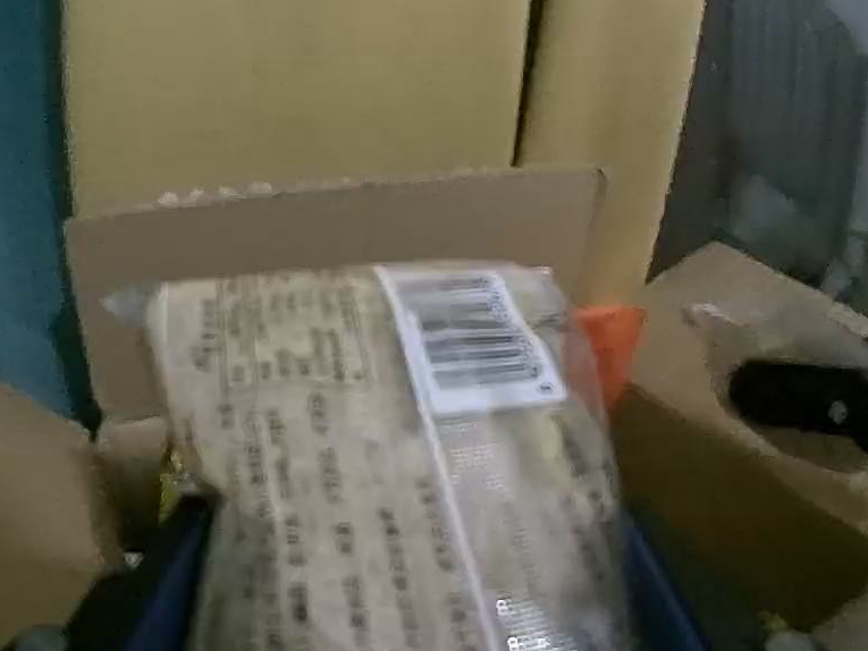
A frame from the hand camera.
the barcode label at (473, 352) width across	2.4 centimeters
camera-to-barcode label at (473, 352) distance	12.6 centimeters
